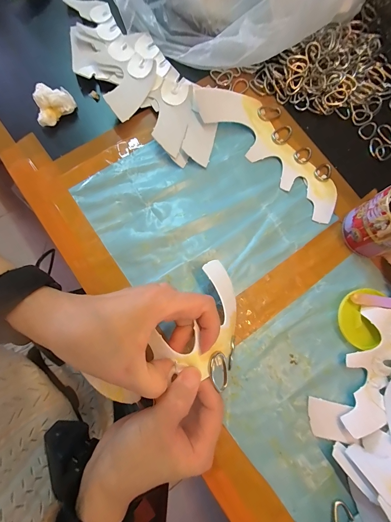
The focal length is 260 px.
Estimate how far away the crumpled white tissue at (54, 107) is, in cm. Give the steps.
Endpoints: (35, 103), (76, 104)
Physical span ≈ 4.9 cm
Span in pixels = √((76 - 35)² + (104 - 103)²) = 41 px
Distance from the camera = focal length × physical span / span in pixels = 260 × 4.9 / 41 = 31.1 cm
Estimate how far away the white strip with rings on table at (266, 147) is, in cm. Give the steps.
Endpoints: (194, 86), (333, 211)
Physical span ≈ 22.8 cm
Span in pixels = √((333 - 194)² + (211 - 86)²) = 187 px
Distance from the camera = focal length × physical span / span in pixels = 260 × 22.8 / 187 = 31.7 cm
